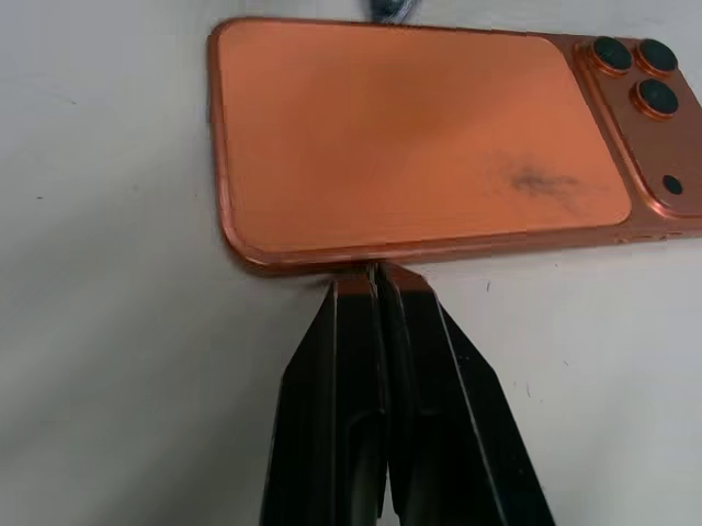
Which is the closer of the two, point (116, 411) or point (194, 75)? point (116, 411)
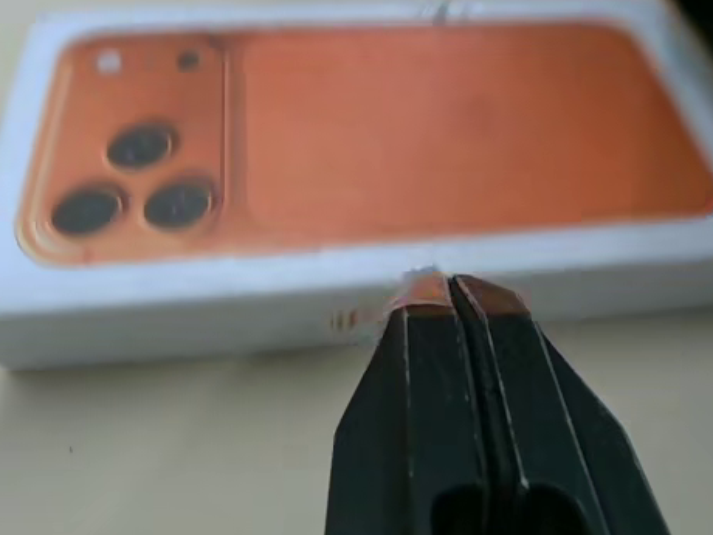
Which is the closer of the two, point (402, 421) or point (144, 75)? point (402, 421)
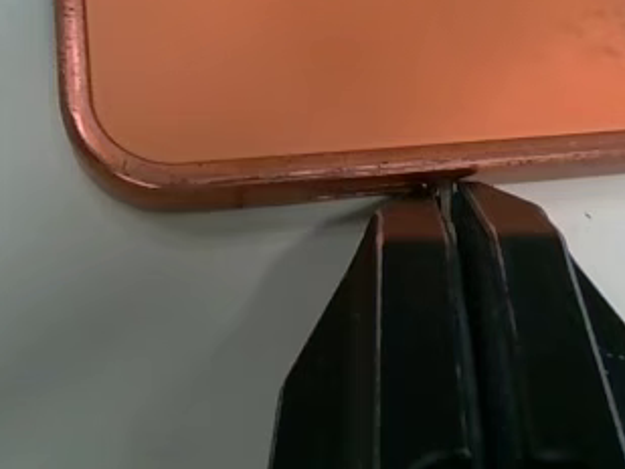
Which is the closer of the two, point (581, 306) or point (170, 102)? point (581, 306)
